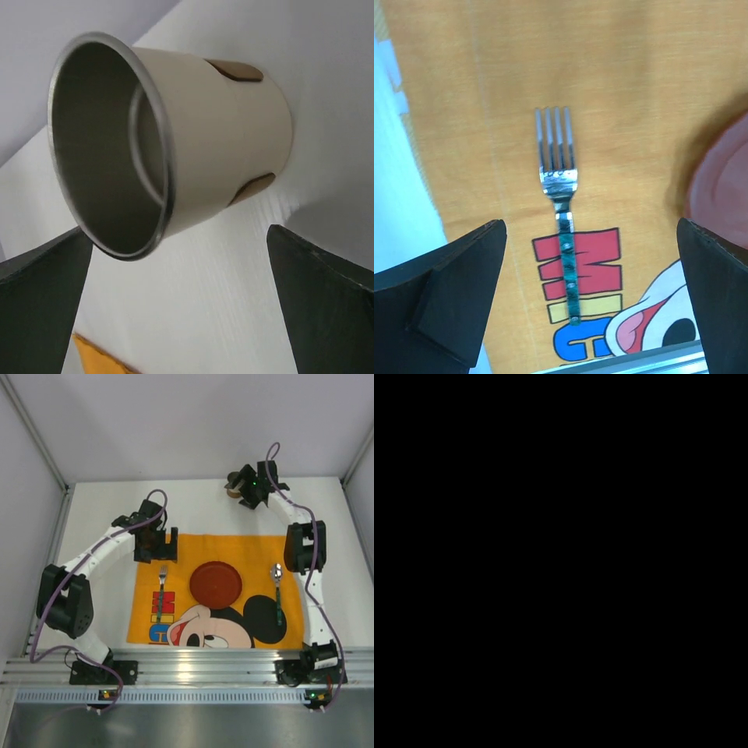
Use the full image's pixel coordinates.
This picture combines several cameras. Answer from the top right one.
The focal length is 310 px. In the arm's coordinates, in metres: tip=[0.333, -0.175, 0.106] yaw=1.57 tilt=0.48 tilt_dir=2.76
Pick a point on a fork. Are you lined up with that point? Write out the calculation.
Fork: pixel (561, 203)
Where the gripper would land: (570, 169)
Gap right in the picture ~ -0.008 m
Gap up in the picture ~ -0.028 m
Picture right, in the arm's axes = (cos(yaw), sin(yaw)) = (cos(1.57), sin(1.57)) = (0.001, 1.000)
Picture up, in the arm's axes = (-sin(yaw), cos(yaw)) = (-1.000, 0.001)
Move = gap right * picture right + gap up * picture up = -0.008 * (0.001, 1.000) + (-0.028) * (-1.000, 0.001) = (0.028, -0.008) m
New position = tip + move = (0.333, -0.175) + (0.028, -0.008) = (0.361, -0.183) m
Length of the move = sqrt(0.028**2 + (-0.008)**2) = 0.029 m
Lined up (within 0.02 m)? 0.029 >= 0.02, so no
